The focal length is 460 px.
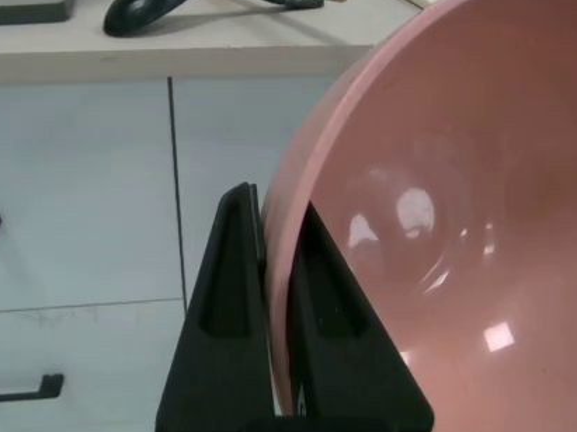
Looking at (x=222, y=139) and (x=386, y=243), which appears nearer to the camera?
(x=386, y=243)

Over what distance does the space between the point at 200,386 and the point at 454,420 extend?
0.12 m

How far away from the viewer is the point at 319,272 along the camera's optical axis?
9.0 cm

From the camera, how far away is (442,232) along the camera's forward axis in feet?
0.57

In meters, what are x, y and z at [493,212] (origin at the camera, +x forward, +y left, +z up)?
(0.173, -0.071, 0.001)

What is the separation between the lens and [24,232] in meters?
0.35

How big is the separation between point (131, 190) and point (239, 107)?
0.343 ft

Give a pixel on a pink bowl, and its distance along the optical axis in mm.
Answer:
(487,223), 174 mm

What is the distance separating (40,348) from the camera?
43.3 centimetres

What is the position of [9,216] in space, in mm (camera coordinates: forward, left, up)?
(335, 217, 0)

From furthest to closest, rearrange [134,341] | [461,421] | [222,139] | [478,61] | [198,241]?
[134,341] → [198,241] → [222,139] → [461,421] → [478,61]

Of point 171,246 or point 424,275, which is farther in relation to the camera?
point 171,246

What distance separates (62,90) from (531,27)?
262 millimetres

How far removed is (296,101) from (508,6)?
0.702ft

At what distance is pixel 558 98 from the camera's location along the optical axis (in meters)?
0.14

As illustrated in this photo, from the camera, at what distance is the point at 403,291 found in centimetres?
17.2

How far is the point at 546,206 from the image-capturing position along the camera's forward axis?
167 mm

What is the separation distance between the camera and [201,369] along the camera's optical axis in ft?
0.22
